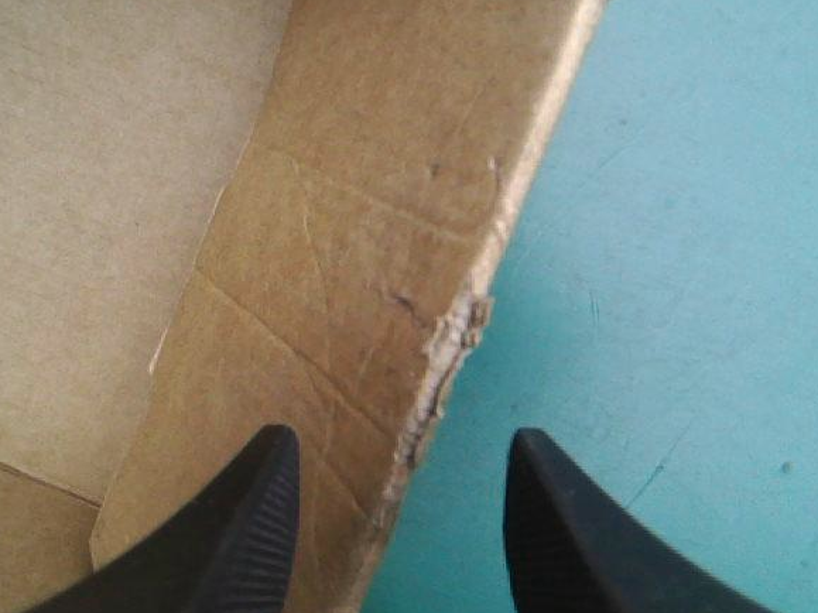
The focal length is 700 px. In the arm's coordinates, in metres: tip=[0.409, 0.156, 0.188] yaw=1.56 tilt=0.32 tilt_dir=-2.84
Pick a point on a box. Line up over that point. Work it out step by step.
Box: at (230, 205)
Spot straight below the gripper: (401, 476)
Gap right in the picture ~ -0.061 m
Gap up in the picture ~ 0.052 m
Picture right, in the arm's axes = (cos(yaw), sin(yaw)) = (cos(1.56), sin(1.56)) = (0.011, 1.000)
Picture up, in the arm's axes = (-sin(yaw), cos(yaw)) = (-1.000, 0.011)
Move = gap right * picture right + gap up * picture up = -0.061 * (0.011, 1.000) + 0.052 * (-1.000, 0.011) = (-0.053, -0.060) m
Target = tip + move = (0.409, 0.156) + (-0.053, -0.060) = (0.356, 0.096) m
Length of the move = sqrt((-0.053)**2 + (-0.060)**2) = 0.080 m
Lined up already (within 0.02 m)? 0.080 >= 0.02, so no
